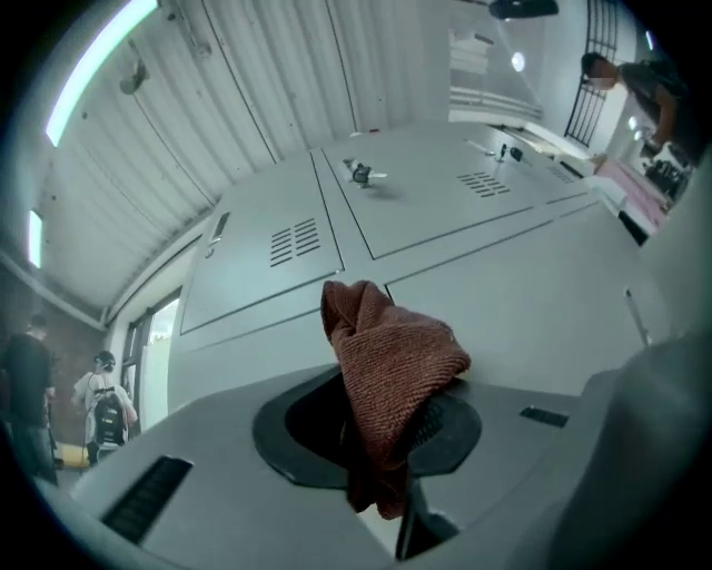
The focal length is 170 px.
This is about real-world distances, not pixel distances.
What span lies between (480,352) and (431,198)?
18.7 cm

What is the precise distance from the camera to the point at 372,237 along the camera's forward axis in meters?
0.179

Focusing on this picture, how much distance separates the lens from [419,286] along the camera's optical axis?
142 millimetres

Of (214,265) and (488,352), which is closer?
(488,352)

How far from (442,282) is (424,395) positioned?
0.100 meters

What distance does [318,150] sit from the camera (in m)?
0.372

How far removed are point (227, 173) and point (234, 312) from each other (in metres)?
1.621

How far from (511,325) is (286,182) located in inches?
16.50

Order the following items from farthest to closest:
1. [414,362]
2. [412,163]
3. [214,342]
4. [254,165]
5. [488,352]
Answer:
[254,165] > [412,163] > [214,342] > [488,352] > [414,362]

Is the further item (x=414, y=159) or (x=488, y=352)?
(x=414, y=159)

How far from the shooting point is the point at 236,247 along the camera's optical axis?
0.227 metres

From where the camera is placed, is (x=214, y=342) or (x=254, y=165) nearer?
(x=214, y=342)

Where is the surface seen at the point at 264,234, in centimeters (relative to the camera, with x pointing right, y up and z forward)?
(-13.8, 7.4, 22.5)

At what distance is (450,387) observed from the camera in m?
0.070

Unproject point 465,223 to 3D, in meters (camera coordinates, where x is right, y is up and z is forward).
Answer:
(0.124, 0.070, 0.167)

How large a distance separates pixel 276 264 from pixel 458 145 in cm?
44.3

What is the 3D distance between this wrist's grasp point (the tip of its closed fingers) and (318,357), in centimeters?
4.3

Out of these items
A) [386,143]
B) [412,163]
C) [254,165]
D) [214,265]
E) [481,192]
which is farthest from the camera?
[254,165]

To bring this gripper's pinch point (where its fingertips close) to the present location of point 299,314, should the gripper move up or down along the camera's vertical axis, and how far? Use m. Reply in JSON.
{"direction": "up", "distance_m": 0.025}

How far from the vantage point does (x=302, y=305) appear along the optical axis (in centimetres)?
15.5

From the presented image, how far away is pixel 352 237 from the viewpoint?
0.185m

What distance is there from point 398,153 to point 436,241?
25.0 cm

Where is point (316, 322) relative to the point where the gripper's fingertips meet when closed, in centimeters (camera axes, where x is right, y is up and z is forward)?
(-4.4, 2.0, 3.4)

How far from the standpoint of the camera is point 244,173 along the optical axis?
3.669ft

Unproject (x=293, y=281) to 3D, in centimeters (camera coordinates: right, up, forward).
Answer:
(-6.8, 0.3, 17.1)

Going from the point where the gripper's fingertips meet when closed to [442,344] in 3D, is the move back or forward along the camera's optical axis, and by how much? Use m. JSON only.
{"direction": "back", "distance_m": 0.033}

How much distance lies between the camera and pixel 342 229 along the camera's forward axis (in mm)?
195
